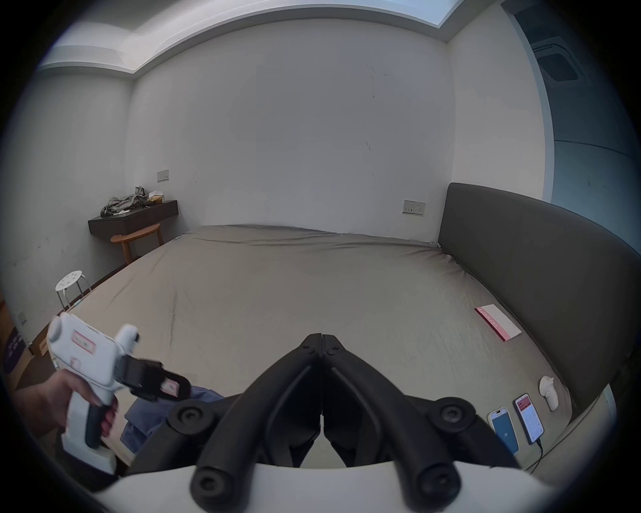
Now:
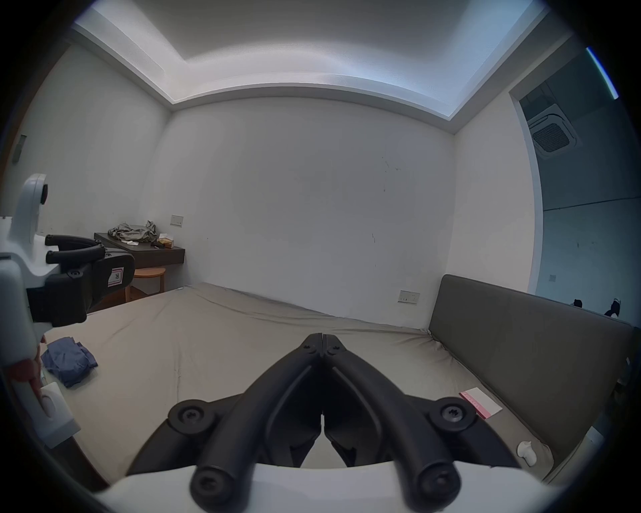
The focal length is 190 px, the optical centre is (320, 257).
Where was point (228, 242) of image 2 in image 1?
[216, 179]
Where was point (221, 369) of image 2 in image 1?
[215, 299]
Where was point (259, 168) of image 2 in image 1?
[234, 98]
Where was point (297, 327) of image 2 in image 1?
[298, 246]
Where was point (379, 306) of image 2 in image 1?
[382, 218]
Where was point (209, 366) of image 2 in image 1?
[203, 298]
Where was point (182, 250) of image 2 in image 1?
[174, 202]
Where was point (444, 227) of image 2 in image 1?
[445, 133]
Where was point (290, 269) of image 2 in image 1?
[283, 190]
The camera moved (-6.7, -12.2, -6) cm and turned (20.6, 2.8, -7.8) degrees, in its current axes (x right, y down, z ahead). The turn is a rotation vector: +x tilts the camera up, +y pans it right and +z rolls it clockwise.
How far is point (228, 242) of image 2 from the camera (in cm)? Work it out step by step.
Match in image 1: (216, 179)
Lens distortion: too large to triangulate
Depth by eye ~ 146.7 cm
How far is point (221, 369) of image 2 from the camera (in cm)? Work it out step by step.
Match in image 1: (215, 299)
Lens distortion: too large to triangulate
Depth by eye ~ 56.4 cm
